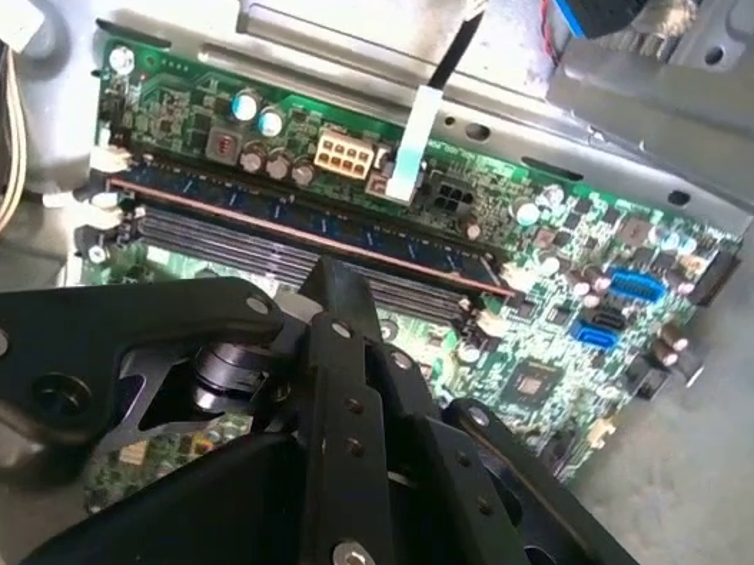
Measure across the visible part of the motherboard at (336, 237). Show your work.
Physical size ≈ 23.2 cm
Opposite edges: (131, 160), (697, 374)
Apparent size = √((697 - 131)² + (374 - 160)²) = 605 px
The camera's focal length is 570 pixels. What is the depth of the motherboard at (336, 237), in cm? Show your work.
Distance from the camera = focal length × physical size / apparent size = 570 × 23.2 / 605 = 21.9 cm
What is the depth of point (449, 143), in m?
0.201
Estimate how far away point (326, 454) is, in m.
0.077
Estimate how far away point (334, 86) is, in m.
0.198
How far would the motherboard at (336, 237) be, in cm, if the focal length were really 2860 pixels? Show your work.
Distance from the camera = focal length × physical size / apparent size = 2860 × 23.2 / 605 = 109.7 cm
